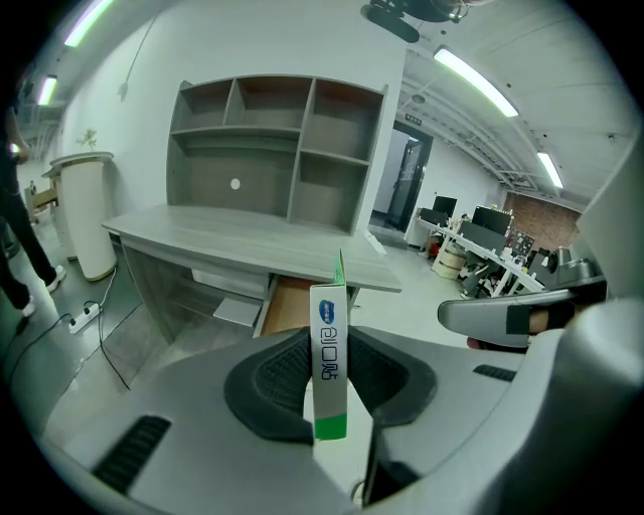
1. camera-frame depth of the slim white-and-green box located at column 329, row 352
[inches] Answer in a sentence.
The range from the camera to the slim white-and-green box located at column 329, row 352 is 3.4 inches.
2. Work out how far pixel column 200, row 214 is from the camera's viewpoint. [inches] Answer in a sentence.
The range from the camera to pixel column 200, row 214 is 18.5 inches.
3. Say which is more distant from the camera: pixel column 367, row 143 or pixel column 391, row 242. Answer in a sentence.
Comparing pixel column 391, row 242 and pixel column 367, row 143, the more distant object is pixel column 391, row 242.
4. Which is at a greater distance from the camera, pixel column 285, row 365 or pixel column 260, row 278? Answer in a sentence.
Of pixel column 285, row 365 and pixel column 260, row 278, the camera is farther from pixel column 260, row 278.
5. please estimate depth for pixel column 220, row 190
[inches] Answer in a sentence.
The camera is separated from pixel column 220, row 190 by 23.5 inches.
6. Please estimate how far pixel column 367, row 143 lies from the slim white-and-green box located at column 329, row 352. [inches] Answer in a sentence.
The Euclidean distance from pixel column 367, row 143 to the slim white-and-green box located at column 329, row 352 measures 26.2 inches.
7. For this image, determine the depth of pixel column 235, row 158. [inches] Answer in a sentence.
The distance between the lens and pixel column 235, row 158 is 21.3 inches.
